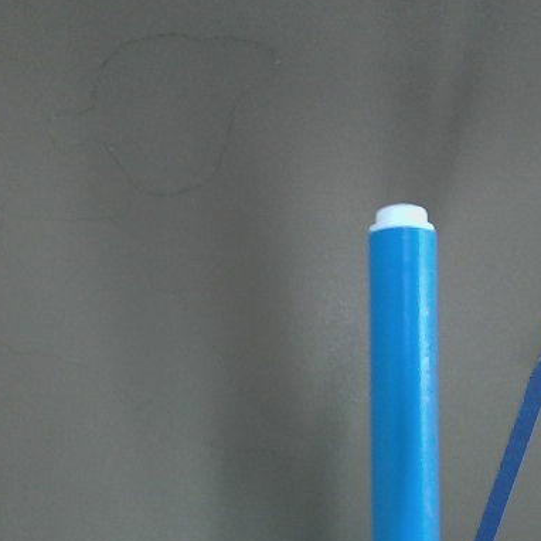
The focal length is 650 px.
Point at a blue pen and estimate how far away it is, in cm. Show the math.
Location: (402, 237)
Opposite edges: (371, 428), (436, 427)
Size in the image = √((436 - 371)² + (428 - 427)²) = 65 px
Physical size ≈ 1.4 cm
Depth = focal length · physical size / size in the image = 650 · 1.4 / 65 = 14.0 cm
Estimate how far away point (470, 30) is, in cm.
27.4
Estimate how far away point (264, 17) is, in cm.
27.5
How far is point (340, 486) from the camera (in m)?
0.350
